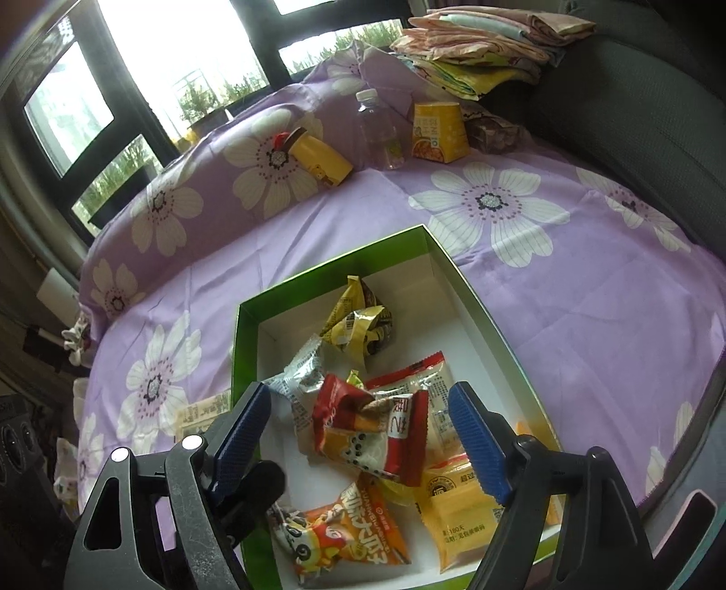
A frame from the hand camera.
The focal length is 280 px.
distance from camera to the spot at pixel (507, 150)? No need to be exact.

43cm

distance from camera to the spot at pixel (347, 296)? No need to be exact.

24cm

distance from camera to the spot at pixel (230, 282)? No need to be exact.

42cm

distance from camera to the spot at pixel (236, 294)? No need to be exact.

40cm

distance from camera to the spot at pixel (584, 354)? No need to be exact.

19cm

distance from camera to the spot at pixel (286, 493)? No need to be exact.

20cm

